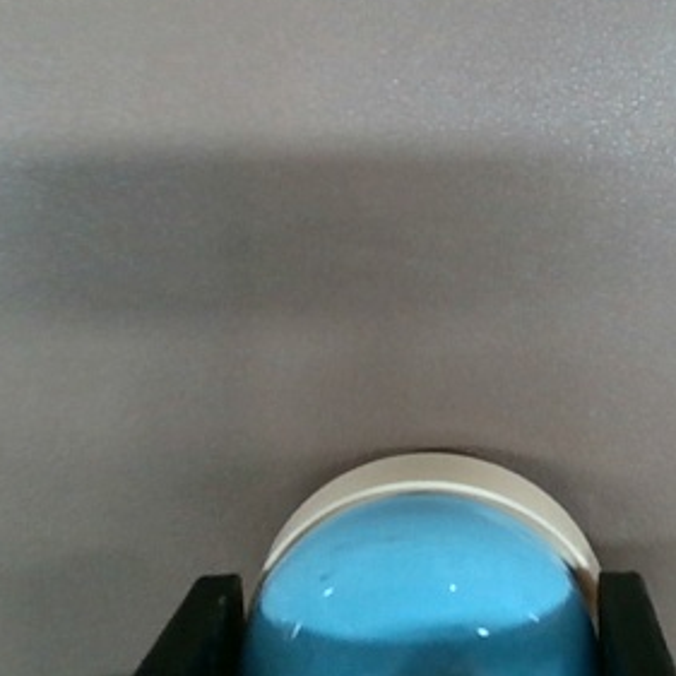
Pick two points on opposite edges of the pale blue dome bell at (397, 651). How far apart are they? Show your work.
Real size ~ 5.2 cm
Opposite edges: (246, 651), (595, 651)
Size in the image = 595 - 246 = 349 px
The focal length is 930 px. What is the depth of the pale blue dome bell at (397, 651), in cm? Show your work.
Distance from the camera = focal length * real size / size in the image = 930 * 5.2 / 349 = 13.9 cm
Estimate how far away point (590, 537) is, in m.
0.17
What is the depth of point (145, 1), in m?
0.16
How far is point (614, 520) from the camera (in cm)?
16.7
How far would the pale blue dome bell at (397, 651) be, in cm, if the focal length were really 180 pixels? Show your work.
Distance from the camera = focal length * real size / size in the image = 180 * 5.2 / 349 = 2.7 cm
